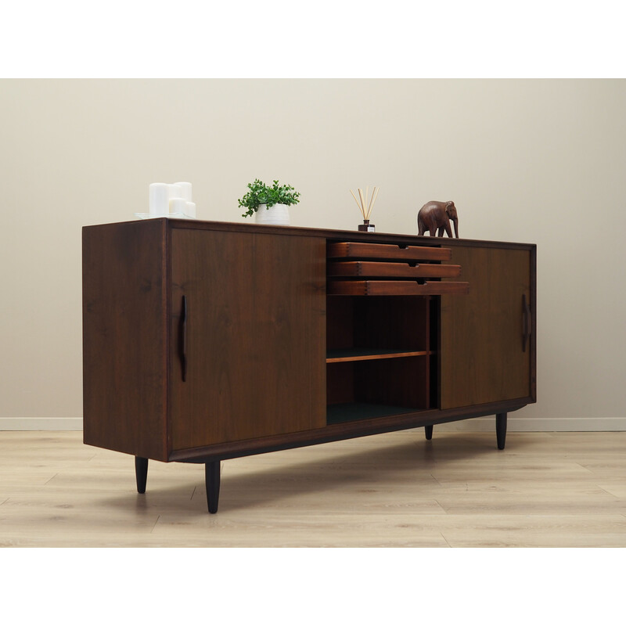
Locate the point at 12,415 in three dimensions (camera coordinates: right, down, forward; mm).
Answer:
(-1470, 503, 3484)

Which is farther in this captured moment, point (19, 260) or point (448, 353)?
point (19, 260)

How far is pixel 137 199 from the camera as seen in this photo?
348cm

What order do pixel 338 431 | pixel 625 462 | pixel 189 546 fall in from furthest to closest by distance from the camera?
1. pixel 625 462
2. pixel 338 431
3. pixel 189 546

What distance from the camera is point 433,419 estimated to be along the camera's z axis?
2719 millimetres

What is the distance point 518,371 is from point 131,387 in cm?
173

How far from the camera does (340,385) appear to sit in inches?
118

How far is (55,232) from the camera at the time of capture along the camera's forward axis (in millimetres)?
3488

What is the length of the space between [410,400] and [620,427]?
1.37 metres

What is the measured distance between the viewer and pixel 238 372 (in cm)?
209

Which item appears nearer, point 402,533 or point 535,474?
point 402,533

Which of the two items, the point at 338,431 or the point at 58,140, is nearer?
the point at 338,431

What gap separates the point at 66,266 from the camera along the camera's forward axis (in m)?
3.49

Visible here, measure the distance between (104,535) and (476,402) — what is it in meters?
1.56

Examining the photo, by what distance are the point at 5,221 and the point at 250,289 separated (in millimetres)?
1941

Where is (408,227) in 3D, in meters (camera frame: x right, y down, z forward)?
(0.47, -0.42, 3.51)

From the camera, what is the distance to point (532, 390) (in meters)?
3.12

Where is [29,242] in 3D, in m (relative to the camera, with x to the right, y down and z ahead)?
(-1.39, -0.35, 3.49)

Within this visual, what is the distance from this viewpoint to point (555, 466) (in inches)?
110

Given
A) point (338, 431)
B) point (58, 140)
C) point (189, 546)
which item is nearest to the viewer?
point (189, 546)

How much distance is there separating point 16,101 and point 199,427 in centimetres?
230

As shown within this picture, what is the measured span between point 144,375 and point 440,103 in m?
2.23

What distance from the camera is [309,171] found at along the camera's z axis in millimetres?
3488
